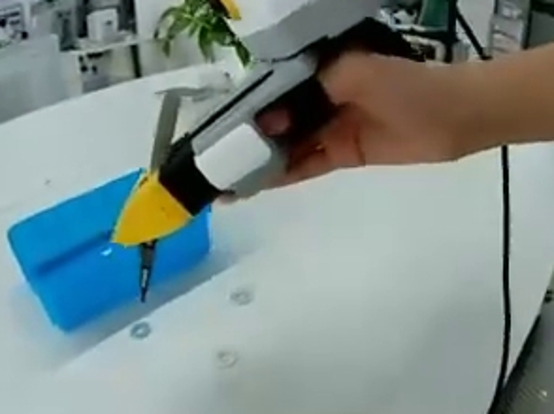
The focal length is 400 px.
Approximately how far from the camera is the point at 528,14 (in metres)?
4.852

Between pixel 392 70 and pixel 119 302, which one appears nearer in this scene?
pixel 392 70

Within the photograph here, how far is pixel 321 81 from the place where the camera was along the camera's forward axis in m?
0.175

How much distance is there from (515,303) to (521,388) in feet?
0.317

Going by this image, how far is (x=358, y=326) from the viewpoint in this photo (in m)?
0.289

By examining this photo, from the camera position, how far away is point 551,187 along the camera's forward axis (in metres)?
0.528

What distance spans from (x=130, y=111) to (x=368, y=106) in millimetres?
735

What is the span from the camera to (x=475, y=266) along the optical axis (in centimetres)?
35.2

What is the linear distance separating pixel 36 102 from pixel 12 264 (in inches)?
60.89

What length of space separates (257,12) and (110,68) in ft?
12.889

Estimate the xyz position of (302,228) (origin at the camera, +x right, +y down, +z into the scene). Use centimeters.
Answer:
(2.6, 2.2, 40.7)

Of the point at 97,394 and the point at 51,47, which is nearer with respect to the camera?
the point at 97,394

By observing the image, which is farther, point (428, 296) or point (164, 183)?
point (428, 296)

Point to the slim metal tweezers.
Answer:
(146, 270)

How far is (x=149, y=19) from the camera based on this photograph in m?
3.264

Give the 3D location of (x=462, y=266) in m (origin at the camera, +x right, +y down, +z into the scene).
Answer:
(0.180, 0.053, 0.352)

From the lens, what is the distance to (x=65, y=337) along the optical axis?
0.892 feet

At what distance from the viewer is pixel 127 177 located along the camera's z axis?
39.7 centimetres
